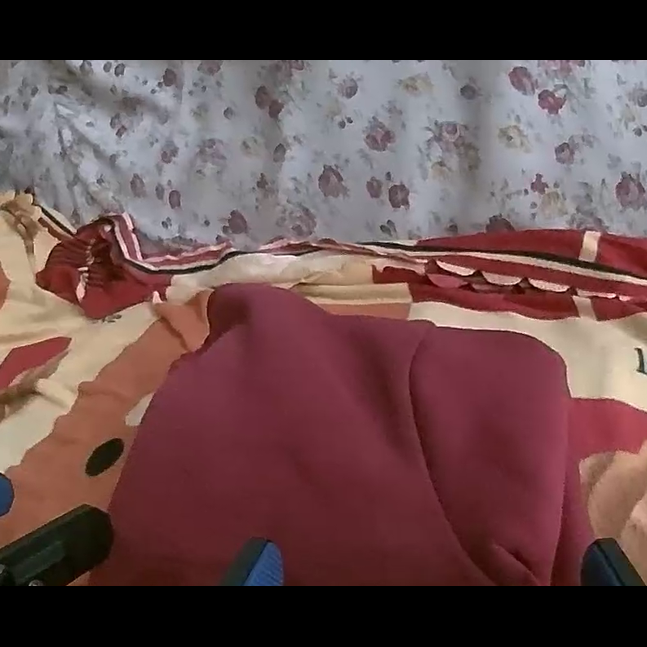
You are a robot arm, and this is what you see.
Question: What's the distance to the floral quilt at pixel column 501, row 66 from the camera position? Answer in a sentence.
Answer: The depth is 37.1 cm.

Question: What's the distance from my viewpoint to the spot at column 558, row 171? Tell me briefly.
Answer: Somewhere near 36.3 cm.

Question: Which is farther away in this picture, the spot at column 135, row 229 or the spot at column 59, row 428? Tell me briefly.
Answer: Probably the spot at column 135, row 229.

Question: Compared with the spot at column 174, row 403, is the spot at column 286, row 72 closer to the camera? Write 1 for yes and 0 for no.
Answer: 0

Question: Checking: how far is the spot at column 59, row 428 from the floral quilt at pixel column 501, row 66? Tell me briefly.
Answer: About 45.2 cm, straight-line.

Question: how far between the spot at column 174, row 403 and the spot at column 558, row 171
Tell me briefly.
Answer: Somewhere around 33.2 cm.

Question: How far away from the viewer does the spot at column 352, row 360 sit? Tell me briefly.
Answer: Maybe 22.1 cm.

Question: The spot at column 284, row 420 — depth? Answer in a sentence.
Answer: I'd estimate 19.3 cm.

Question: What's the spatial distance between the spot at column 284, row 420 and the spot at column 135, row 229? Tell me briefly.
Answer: roughly 44.4 cm

